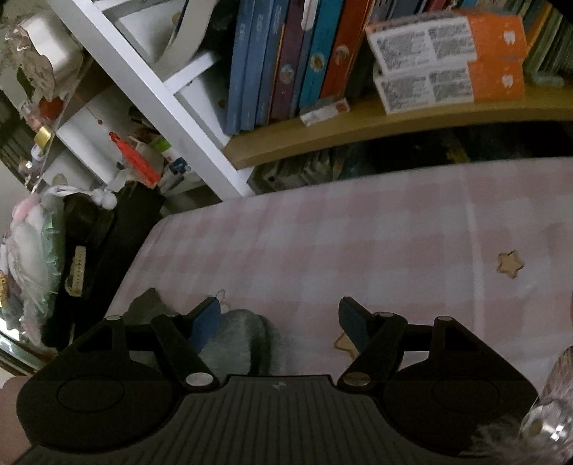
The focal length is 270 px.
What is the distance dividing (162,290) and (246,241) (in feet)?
0.416

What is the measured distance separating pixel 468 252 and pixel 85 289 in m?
0.521

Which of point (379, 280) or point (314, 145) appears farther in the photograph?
point (314, 145)

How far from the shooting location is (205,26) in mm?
194

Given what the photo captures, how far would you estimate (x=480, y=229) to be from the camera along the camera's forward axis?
14.7 centimetres

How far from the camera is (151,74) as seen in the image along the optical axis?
0.722 ft

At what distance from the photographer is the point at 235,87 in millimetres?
295

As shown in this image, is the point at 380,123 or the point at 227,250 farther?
the point at 227,250

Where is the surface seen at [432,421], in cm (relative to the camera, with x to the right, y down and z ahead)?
(3.1, 3.7, 3.7)

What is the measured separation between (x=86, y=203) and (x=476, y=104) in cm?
55.3

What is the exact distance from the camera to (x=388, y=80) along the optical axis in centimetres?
18.2

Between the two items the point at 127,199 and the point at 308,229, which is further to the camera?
the point at 127,199

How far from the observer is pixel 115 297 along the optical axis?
1.196 ft

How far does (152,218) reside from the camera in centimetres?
45.9

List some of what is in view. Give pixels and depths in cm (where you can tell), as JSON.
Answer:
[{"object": "pink sheet", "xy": [358, 236], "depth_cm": 20.2}, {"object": "wooden shelf", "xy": [358, 132], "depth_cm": 23.0}, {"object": "grey garment", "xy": [233, 340]}]

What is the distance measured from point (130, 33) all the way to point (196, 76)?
0.365 feet

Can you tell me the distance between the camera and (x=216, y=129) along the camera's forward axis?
32.9 cm

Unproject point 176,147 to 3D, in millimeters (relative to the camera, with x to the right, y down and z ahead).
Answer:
(-121, -107, 289)
